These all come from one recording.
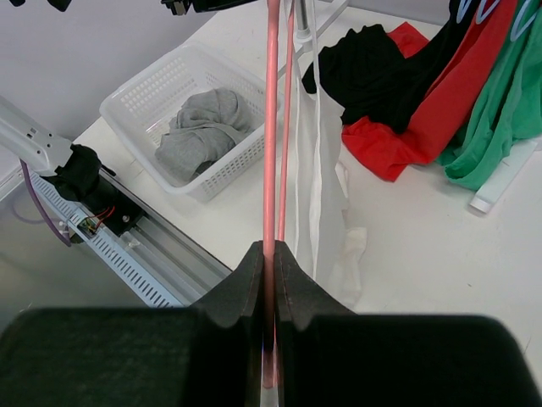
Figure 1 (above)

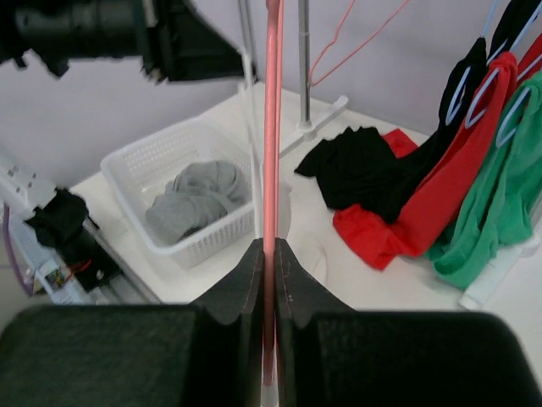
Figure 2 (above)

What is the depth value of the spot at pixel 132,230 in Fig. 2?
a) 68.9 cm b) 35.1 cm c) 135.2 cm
a) 68.9 cm
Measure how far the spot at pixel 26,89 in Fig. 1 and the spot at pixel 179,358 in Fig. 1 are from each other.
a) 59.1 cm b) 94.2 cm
b) 94.2 cm
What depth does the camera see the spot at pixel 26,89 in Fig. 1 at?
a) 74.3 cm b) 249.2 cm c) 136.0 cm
a) 74.3 cm
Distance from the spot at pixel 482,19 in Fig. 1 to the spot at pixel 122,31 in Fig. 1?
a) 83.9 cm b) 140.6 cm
a) 83.9 cm
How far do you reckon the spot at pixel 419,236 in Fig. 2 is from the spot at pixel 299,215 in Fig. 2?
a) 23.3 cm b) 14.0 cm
a) 23.3 cm
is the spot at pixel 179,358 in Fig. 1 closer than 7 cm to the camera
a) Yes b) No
a) Yes
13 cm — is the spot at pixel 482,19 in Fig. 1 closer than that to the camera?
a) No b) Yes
a) No
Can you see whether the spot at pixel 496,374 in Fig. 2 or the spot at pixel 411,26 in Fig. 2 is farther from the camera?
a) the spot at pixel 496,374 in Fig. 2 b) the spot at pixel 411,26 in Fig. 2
b) the spot at pixel 411,26 in Fig. 2
